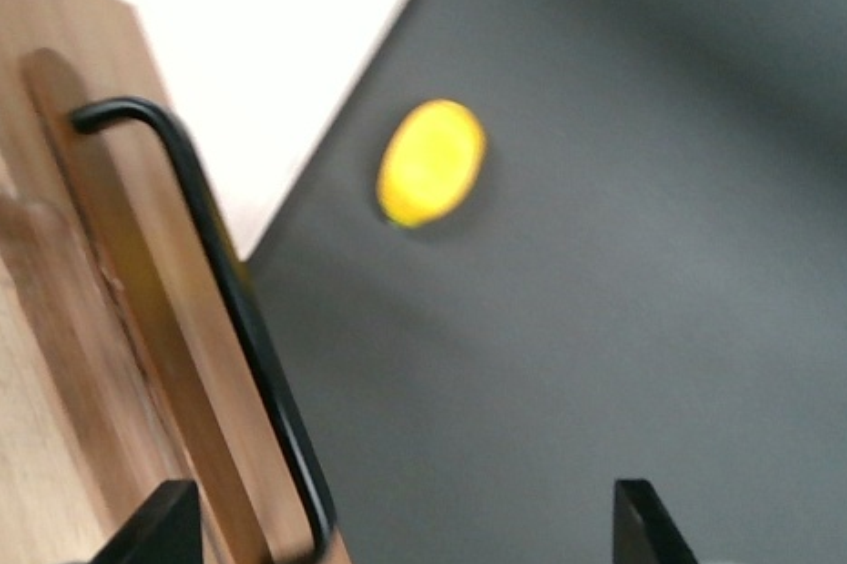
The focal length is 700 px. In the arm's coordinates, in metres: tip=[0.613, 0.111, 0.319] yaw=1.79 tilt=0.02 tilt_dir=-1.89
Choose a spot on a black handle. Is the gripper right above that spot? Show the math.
Black handle: at (90, 119)
Where the gripper would land: (441, 272)
Offset right in the picture ≈ -0.097 m
Offset up in the picture ≈ 0.087 m
Picture right, in the arm's axes = (cos(yaw), sin(yaw)) = (cos(1.79), sin(1.79)) = (-0.217, 0.976)
Picture up, in the arm's axes = (-sin(yaw), cos(yaw)) = (-0.976, -0.217)
Move = offset right * picture right + offset up * picture up = -0.097 * (-0.217, 0.976) + 0.087 * (-0.976, -0.217) = (-0.064, -0.114) m
New position = tip + move = (0.613, 0.111) + (-0.064, -0.114) = (0.549, -0.003) m
Distance to move = sqrt((-0.064)^2 + (-0.114)^2) = 0.131 m
Lined up (within 0.02 m)? 0.131 >= 0.02, so no
